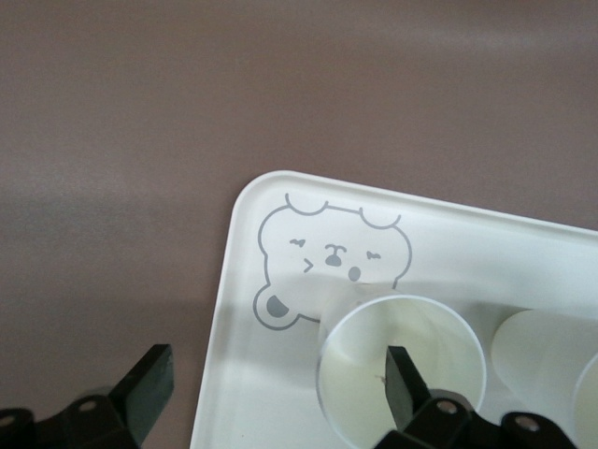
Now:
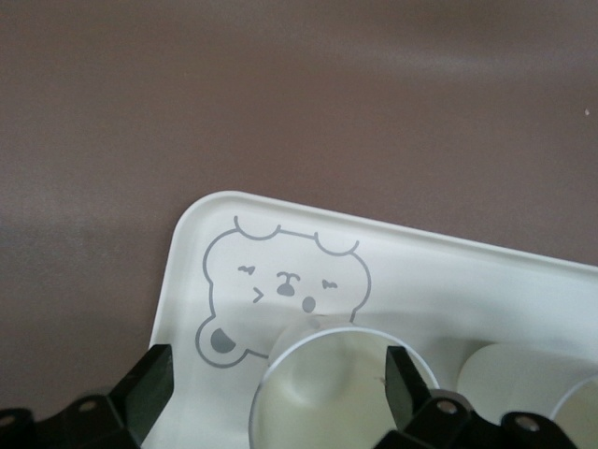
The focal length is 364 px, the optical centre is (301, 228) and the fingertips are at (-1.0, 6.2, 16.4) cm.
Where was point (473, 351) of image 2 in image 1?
[506, 316]
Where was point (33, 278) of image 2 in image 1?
[110, 251]
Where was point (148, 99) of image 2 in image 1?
[201, 85]
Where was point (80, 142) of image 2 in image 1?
[143, 127]
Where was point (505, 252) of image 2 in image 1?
[539, 224]
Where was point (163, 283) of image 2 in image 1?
[225, 257]
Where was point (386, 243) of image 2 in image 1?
[426, 217]
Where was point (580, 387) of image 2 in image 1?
out of view
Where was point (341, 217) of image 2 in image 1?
[384, 193]
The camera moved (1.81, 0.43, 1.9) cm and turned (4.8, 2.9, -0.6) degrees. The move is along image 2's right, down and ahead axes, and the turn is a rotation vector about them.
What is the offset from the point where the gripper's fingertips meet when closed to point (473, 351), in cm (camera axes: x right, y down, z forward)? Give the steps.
Match in image 1: (506, 316)
Lens distortion: small
Corrected for the turn = (506, 316) rotated by (-4.8, -2.9, 0.6) degrees = (486, 348)
Shift in x = 486 - 473 = 13 px
Pixels from centre = 486 - 301 = 185 px
Depth = (focal length · move right - pixels from centre · move ahead) / shift = (364 · 1.81 - 185 · 1.9) / 13 = (658.84 - 351.5) / 13 = 307.34 / 13 = 23.6 cm
Right of the camera = (x - centre x) · depth / focal length = (473 - 301) · 23.6 / 364 = 11.2 cm
Down from the camera = (y - centre y) · depth / focal length = (351 - 228) · 23.6 / 364 = 8.0 cm
From the fingertips = (right, down, depth) - fingertips = (11.2, 8.0, 23.6) - (-1.0, 6.2, 16.4) = (12.2, 1.8, 7.2) cm
If I closed now, would that point be between the fingertips? no
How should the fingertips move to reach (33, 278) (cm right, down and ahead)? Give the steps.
Match in image 1: (110, 251)
Lens distortion: small
Corrected for the turn = (110, 251) rotated by (-4.8, -2.9, 0.6) degrees = (84, 281)
Shift in x = 84 - 33 = 51 px
Pixels from centre = 84 - 301 = -217 px
Depth = (focal length · move right - pixels from centre · move ahead) / shift = (364 · 1.81 - (-217) · 1.9) / 51 = (658.84 - (-412.3)) / 51 = 1071.14 / 51 = 21.0 cm
Right of the camera ≈ -15.7 cm
Down from the camera ≈ 2.9 cm
From the fingertips = (right, down, depth) - fingertips = (-15.7, 2.9, 21.0) - (-1.0, 6.2, 16.4) = (-14.7, -3.3, 4.6) cm
If I closed now, would that point be between the fingertips? no
